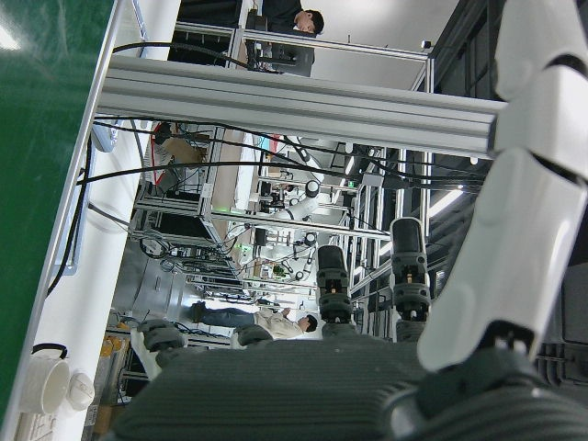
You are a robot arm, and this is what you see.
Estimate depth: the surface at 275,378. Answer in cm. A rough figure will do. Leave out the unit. 10
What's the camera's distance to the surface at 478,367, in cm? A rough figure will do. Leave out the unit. 9
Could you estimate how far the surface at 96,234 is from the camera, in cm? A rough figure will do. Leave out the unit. 99
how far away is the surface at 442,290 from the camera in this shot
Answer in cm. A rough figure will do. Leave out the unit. 10
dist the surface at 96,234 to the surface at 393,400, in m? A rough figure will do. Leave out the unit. 1.02
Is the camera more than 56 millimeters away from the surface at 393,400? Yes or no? yes
